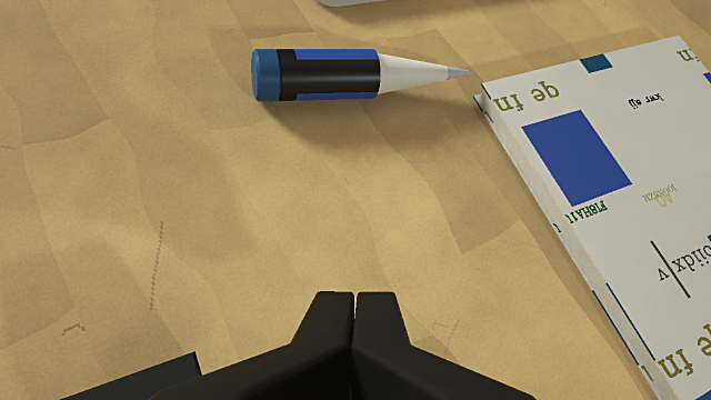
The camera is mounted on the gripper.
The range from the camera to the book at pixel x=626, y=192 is 21.1 centimetres.
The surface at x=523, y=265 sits 19.6 centimetres from the camera.
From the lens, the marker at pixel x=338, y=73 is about 19.6 centimetres away.
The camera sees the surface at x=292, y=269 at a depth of 17.6 centimetres.
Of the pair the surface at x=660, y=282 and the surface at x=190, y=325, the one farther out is the surface at x=660, y=282.
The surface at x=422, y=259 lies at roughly 18.8 centimetres from the camera.
